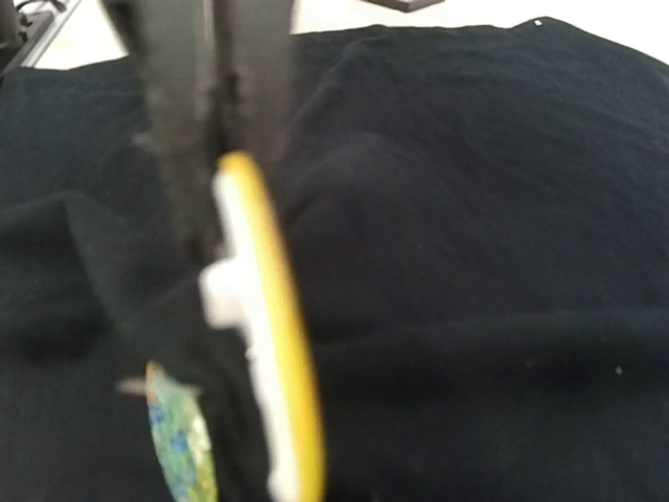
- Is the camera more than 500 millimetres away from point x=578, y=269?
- No
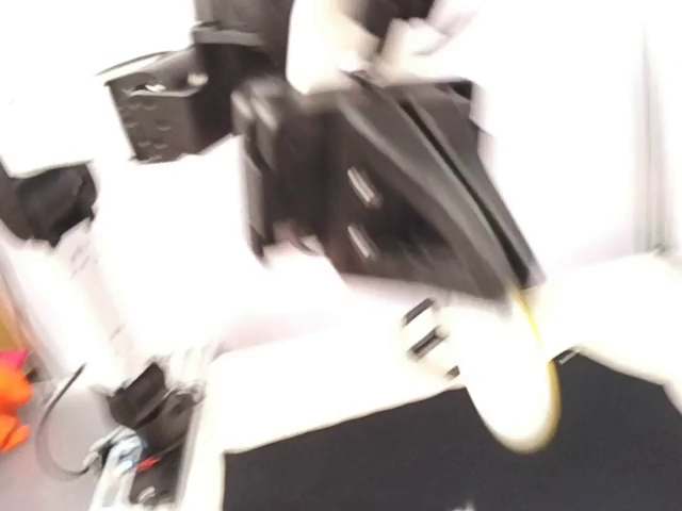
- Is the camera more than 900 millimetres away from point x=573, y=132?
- No
